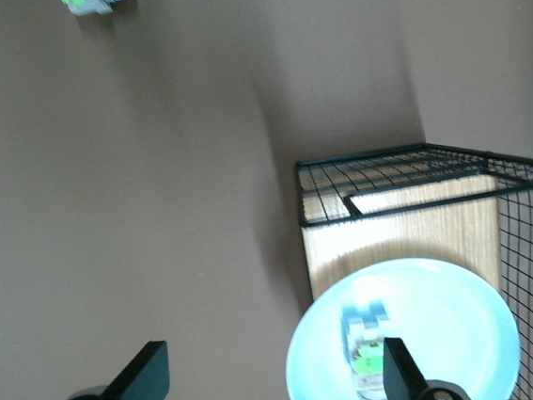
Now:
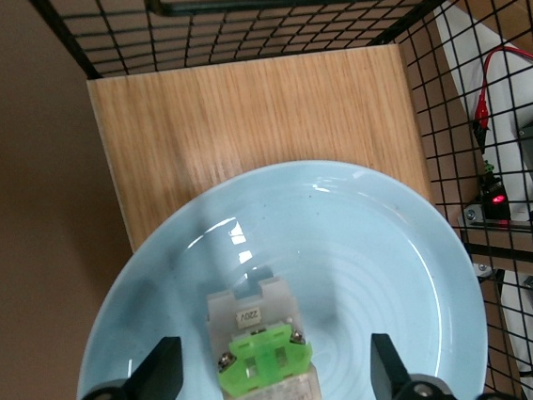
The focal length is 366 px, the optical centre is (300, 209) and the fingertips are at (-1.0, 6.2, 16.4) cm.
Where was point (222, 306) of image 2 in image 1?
[356, 328]
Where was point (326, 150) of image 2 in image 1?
[429, 240]
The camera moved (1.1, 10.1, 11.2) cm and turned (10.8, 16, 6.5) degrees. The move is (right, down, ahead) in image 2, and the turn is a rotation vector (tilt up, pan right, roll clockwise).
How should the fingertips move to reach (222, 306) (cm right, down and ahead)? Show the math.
Match in image 1: (356, 328)
Lens distortion: small
Without the rotation = (356, 328) rotated by (-10.8, -16, -6.5) degrees = (272, 407)
Parallax in y = 407 - 306 = 101 px
Pixels from centre = 407 - 209 = 198 px
Depth = (focal length * move down - pixels from centre * move ahead) / parallax = (366 * 10.1 - 198 * 11.2) / 101 = (3696.6 - 2217.6) / 101 = 1479 / 101 = 14.6 cm
Right of the camera = (x - centre x) * depth / focal length = (222 - 300) * 14.6 / 366 = -3.1 cm
Down from the camera = (y - centre y) * depth / focal length = (306 - 209) * 14.6 / 366 = 3.9 cm
From the fingertips = (right, down, depth) - fingertips = (-3.1, 3.9, 14.6) - (-1.0, 6.2, 16.4) = (-2.1, -2.3, -1.8) cm
Between the fingers? no
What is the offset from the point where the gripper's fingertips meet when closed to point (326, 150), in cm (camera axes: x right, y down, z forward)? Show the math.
Match in image 1: (429, 240)
Lens distortion: small
Without the rotation = (429, 240) rotated by (-10.8, -16, -6.5) degrees = (330, 299)
Parallax in y = 299 - 150 = 149 px
Pixels from centre = 299 - 209 = 90 px
Depth = (focal length * move down - pixels from centre * move ahead) / parallax = (366 * 10.1 - 90 * 11.2) / 149 = (3696.6 - 1008) / 149 = 2688.6 / 149 = 18.0 cm
Right of the camera = (x - centre x) * depth / focal length = (326 - 300) * 18.0 / 366 = 1.3 cm
Down from the camera = (y - centre y) * depth / focal length = (150 - 209) * 18.0 / 366 = -2.9 cm
From the fingertips = (right, down, depth) - fingertips = (1.3, -2.9, 18.0) - (-1.0, 6.2, 16.4) = (2.3, -9.1, 1.6) cm
Between the fingers? no
